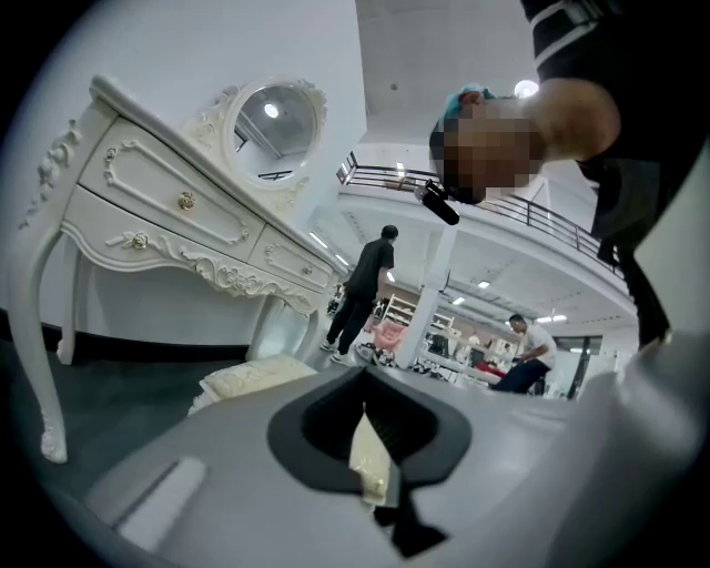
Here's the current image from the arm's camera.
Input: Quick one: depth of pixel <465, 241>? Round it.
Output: 2.6m.
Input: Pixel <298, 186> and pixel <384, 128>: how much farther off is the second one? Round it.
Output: 2.4m.
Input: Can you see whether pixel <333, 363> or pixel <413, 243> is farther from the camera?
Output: Pixel <413, 243>.
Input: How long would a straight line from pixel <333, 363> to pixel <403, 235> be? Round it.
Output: 3.0m.
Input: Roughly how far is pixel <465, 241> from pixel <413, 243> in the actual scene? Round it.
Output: 1.3m.
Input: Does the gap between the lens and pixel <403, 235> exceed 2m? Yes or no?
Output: Yes.
